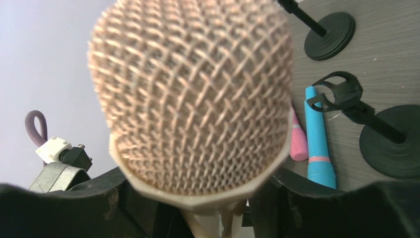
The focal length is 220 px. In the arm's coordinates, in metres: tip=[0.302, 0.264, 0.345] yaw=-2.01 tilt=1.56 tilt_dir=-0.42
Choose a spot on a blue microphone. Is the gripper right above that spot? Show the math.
Blue microphone: pixel (317, 139)
Spot straight below the gripper: (400, 217)
Gap right in the picture ≈ -0.052 m
Gap up in the picture ≈ 0.144 m
Picture right, in the arm's axes = (cos(yaw), sin(yaw)) = (cos(-2.01), sin(-2.01)) = (-0.425, -0.905)
Picture up, in the arm's axes = (-sin(yaw), cos(yaw)) = (0.905, -0.425)
Move = gap right × picture right + gap up × picture up = -0.052 × (-0.425, -0.905) + 0.144 × (0.905, -0.425) = (0.152, -0.014) m
Goal = tip + move = (0.302, 0.264) + (0.152, -0.014) = (0.454, 0.250) m
Distance to move = √(0.152² + (-0.014)²) = 0.153 m
Lined up (within 0.02 m)? 0.153 ≥ 0.02, so no
